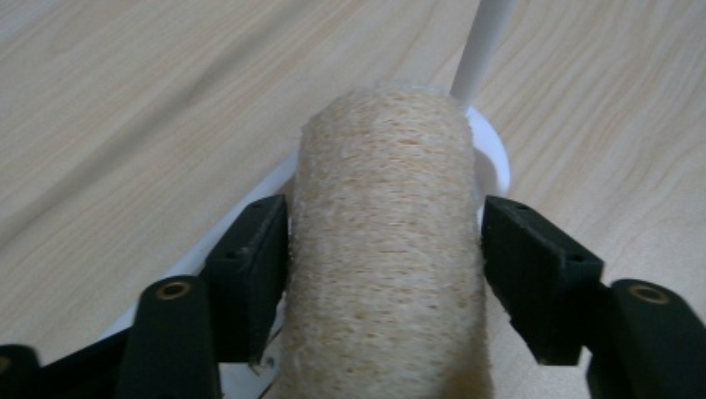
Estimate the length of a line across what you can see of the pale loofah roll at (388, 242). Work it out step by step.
Real span ≈ 3.7 cm
Edge pixels: (293, 242), (478, 242)
Apparent span = 478 - 293 = 185 px
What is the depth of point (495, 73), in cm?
14.9
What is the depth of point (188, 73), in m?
0.154
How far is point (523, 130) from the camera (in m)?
0.139
